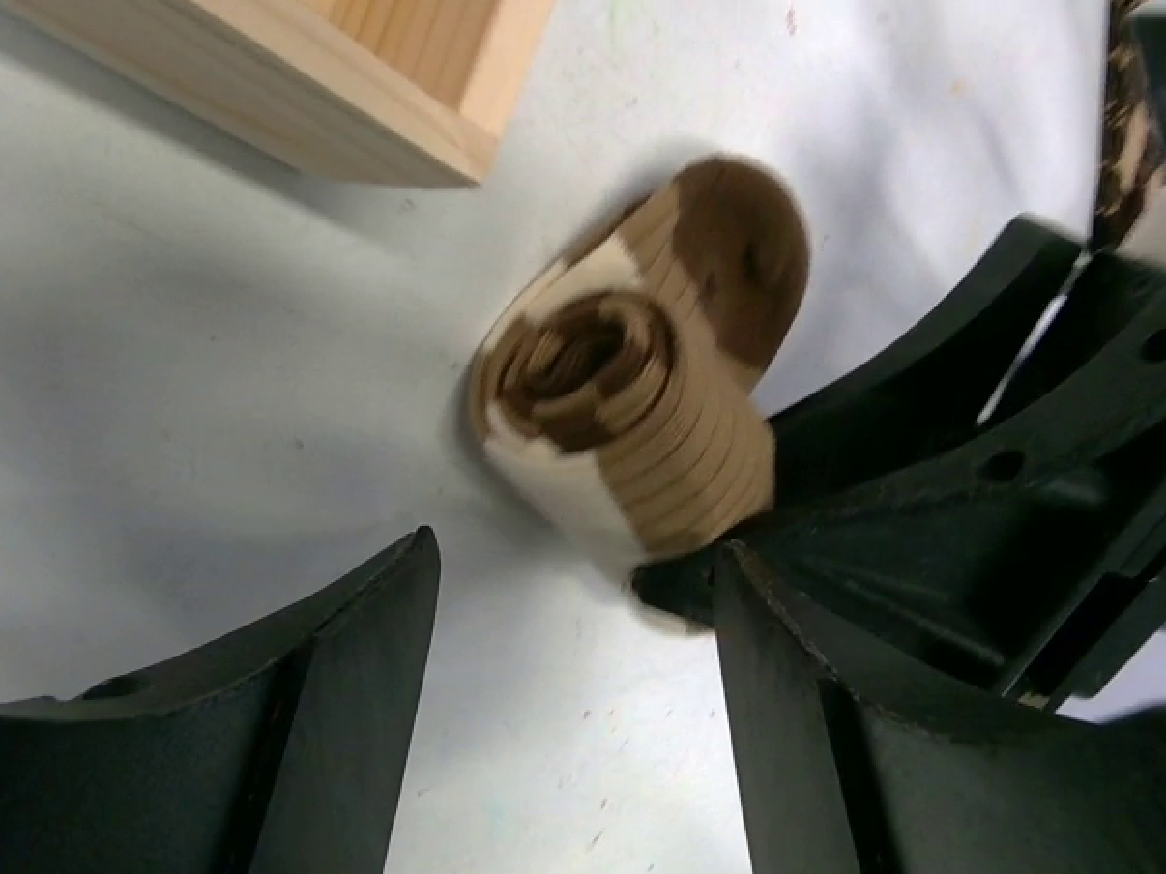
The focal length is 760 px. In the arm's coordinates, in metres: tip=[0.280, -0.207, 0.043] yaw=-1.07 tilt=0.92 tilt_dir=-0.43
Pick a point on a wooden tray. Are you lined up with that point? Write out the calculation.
Wooden tray: pixel (389, 89)
Where the gripper would land if lowered straight down: (472, 502)
Gap right in the picture ≈ -0.042 m
Gap up in the picture ≈ 0.079 m
Picture right, in the arm's axes = (cos(yaw), sin(yaw)) = (cos(-1.07), sin(-1.07)) = (0.480, -0.877)
Picture up, in the arm's axes = (-sin(yaw), cos(yaw)) = (0.877, 0.480)
Move = gap right * picture right + gap up * picture up = -0.042 * (0.480, -0.877) + 0.079 * (0.877, 0.480) = (0.049, 0.075) m
Goal = tip + move = (0.280, -0.207) + (0.049, 0.075) = (0.329, -0.132) m
Length of the move = sqrt(0.049^2 + 0.075^2) = 0.090 m
Lined up (within 0.02 m)? 0.090 >= 0.02, so no
